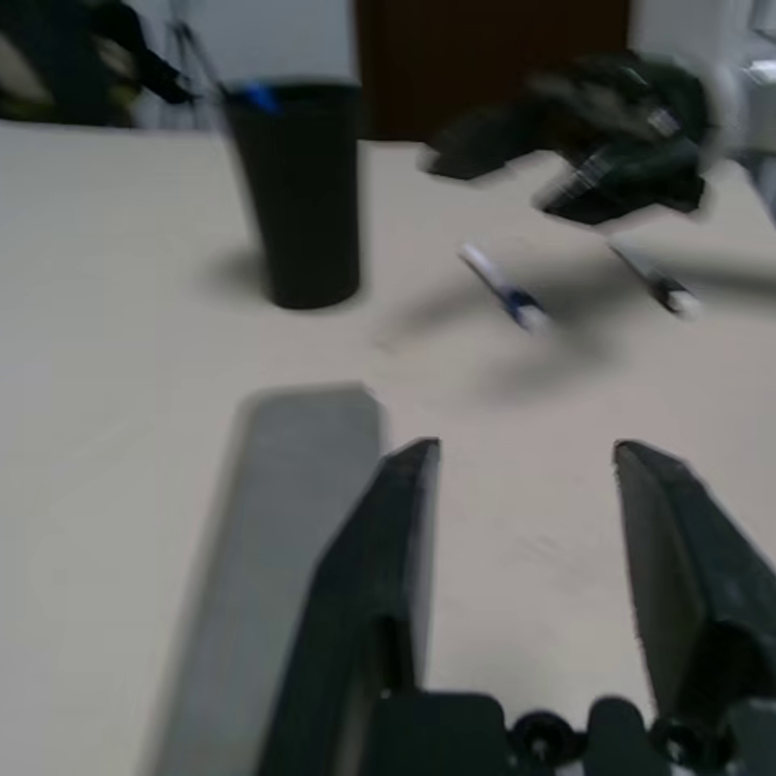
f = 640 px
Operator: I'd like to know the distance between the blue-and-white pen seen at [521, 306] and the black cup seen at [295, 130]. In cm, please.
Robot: 14.9 centimetres.
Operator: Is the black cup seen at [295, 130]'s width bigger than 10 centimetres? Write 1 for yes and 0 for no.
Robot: 0
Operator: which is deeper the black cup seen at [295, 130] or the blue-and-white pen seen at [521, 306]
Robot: The blue-and-white pen.
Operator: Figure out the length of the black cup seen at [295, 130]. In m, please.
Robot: 0.129 metres.
